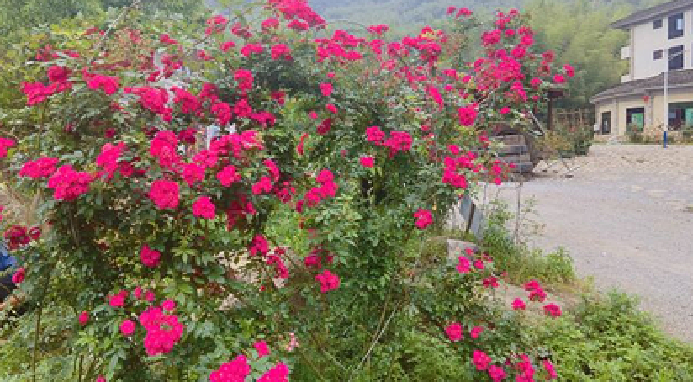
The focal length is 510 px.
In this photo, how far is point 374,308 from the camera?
229cm

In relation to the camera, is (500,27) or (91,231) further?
(500,27)

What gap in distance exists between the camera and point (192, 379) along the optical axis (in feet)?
6.09

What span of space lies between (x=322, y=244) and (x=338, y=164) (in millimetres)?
405

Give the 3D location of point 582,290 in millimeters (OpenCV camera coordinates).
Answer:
(1783, 745, 4059)

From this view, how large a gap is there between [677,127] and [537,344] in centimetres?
2288

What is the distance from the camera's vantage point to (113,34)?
1974 mm

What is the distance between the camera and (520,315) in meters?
2.54

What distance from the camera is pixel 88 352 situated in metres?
1.64

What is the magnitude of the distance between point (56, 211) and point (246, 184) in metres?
0.56

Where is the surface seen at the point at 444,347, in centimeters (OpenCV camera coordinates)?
(50, 81, 275)

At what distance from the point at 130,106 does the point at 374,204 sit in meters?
1.26

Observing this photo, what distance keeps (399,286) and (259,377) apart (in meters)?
1.01

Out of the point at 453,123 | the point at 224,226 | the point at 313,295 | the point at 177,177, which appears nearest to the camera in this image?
the point at 177,177

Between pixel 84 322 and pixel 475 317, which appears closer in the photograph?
pixel 84 322

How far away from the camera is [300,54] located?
2.23 metres

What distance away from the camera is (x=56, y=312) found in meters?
1.78

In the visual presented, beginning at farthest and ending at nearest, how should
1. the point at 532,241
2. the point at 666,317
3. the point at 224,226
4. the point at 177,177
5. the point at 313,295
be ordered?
the point at 532,241 > the point at 666,317 > the point at 313,295 > the point at 224,226 > the point at 177,177

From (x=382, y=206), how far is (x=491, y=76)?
5.70 feet

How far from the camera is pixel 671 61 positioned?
25.0 meters

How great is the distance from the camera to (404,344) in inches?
102

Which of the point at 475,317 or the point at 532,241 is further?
the point at 532,241

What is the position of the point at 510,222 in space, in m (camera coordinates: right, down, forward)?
(1.73, 0.33, 5.60)
